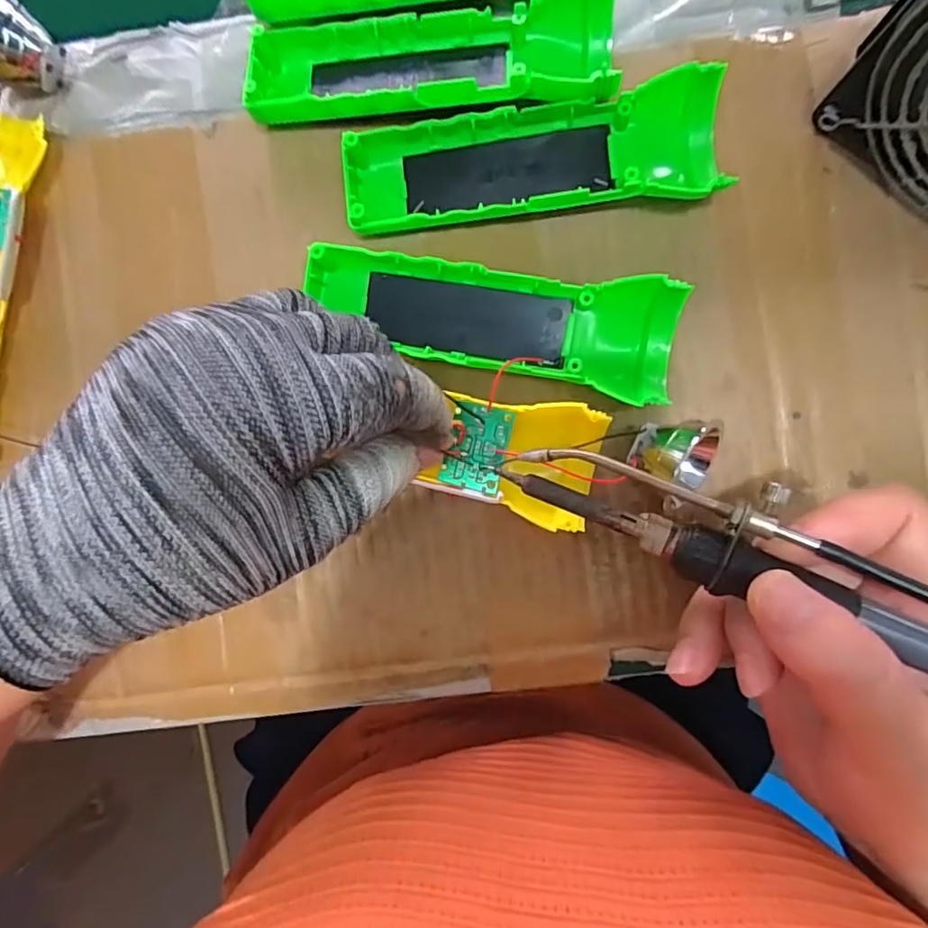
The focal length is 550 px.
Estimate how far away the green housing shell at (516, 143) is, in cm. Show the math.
Edge pixels: (342, 172), (715, 128)
True size ≈ 16.5 cm
Size in the image = √((715 − 342)² + (172 − 128)²) = 376 px
Distance = focal length × true size / size in the image = 550 × 16.5 / 376 = 24.1 cm
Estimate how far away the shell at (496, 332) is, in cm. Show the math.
Edge pixels: (304, 265), (673, 346)
True size ≈ 16.6 cm
Size in the image = √((673 − 304)² + (346 − 265)²) = 378 px
Distance = focal length × true size / size in the image = 550 × 16.6 / 378 = 24.2 cm
